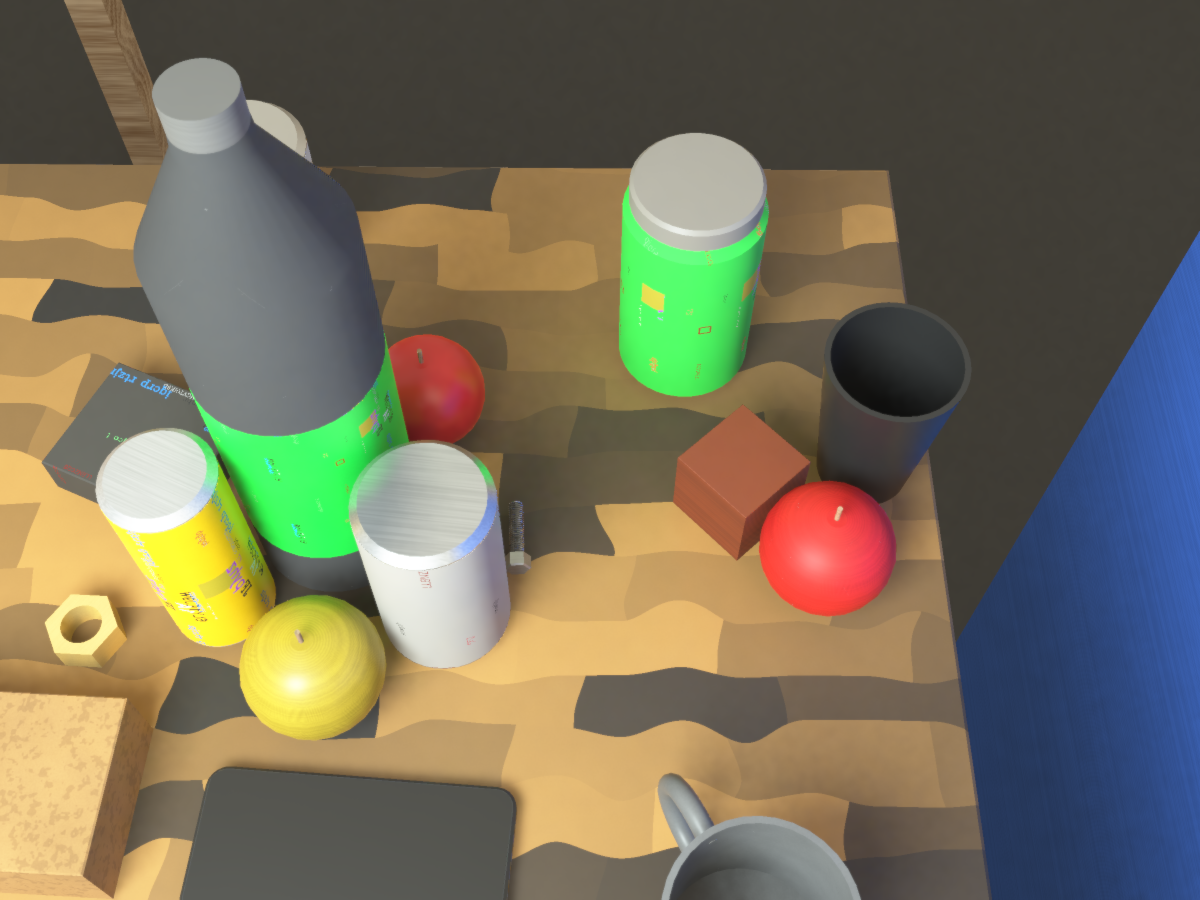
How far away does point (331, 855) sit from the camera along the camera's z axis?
0.623m

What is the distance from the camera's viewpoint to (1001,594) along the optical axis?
1370 mm

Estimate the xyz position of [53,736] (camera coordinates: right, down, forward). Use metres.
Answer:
(-0.251, 0.132, 0.614)

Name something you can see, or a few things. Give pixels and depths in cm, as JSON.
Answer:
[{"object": "bolt", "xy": [516, 541], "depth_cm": 70.7}, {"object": "mug", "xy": [746, 855], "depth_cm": 60.5}]

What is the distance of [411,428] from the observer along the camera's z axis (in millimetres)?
708

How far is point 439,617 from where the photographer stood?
24.47 inches

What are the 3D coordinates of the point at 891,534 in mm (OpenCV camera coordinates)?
(145, 42, 665)

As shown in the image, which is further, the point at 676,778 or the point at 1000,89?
the point at 1000,89

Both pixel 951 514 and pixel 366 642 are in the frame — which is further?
pixel 951 514

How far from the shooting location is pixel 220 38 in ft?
7.246

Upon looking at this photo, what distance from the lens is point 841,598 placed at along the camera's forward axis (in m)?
0.655

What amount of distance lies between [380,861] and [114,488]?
0.210m

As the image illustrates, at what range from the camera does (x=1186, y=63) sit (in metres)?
2.190

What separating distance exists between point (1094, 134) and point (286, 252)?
189.2cm

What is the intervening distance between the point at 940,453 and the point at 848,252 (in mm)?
1034

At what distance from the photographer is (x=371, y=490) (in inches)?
23.36

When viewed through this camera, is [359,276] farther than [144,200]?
No

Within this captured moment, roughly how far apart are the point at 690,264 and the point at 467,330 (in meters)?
0.181
